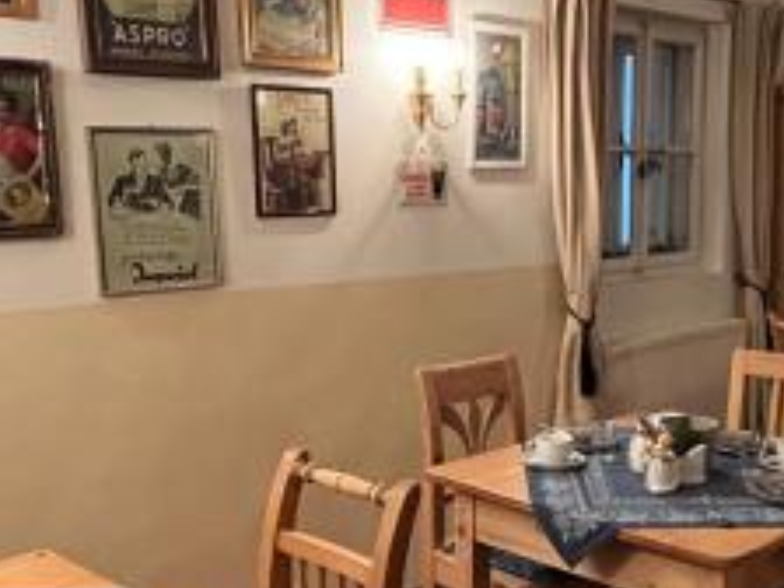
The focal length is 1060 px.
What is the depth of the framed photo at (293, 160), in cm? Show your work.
Opposite edges: (291, 85), (296, 220)
Real span ≈ 38.3 cm
Apparent span = √((296 − 291)² + (220 − 85)²) = 135 px
Distance = focal length × real span / apparent span = 1060 × 38.3 / 135 = 300.7 cm
